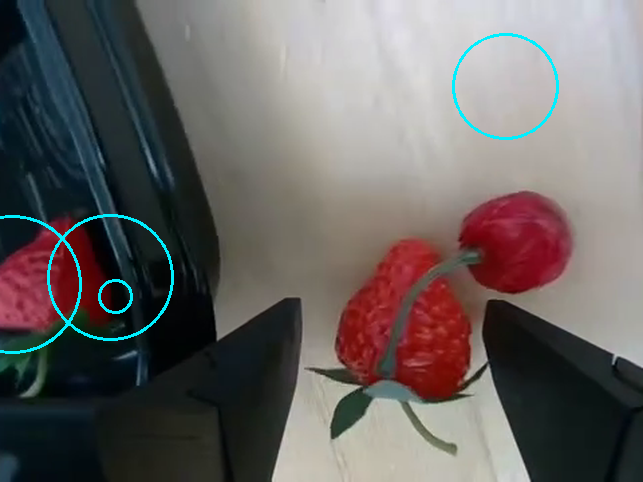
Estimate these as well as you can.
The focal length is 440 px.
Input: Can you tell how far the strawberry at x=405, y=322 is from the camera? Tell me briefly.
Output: Depth: 91 mm.
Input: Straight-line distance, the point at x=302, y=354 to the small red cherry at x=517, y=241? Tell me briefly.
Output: Approximately 66 mm.
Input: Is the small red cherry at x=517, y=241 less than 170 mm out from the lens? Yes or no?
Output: Yes.
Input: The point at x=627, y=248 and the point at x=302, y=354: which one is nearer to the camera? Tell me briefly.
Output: Pretty sure it's the point at x=627, y=248.
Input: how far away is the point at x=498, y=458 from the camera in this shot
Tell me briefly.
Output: About 111 mm from the camera.
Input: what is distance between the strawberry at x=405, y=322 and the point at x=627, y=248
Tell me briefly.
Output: It comes to 53 mm.
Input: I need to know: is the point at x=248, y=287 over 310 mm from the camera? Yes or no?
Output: No.
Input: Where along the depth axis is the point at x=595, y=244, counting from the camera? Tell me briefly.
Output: Close to 94 mm.
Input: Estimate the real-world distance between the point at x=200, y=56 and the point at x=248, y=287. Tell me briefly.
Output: Estimated: 62 mm.
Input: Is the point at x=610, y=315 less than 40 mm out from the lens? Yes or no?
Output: No.
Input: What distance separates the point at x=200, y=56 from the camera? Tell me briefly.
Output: Around 114 mm.
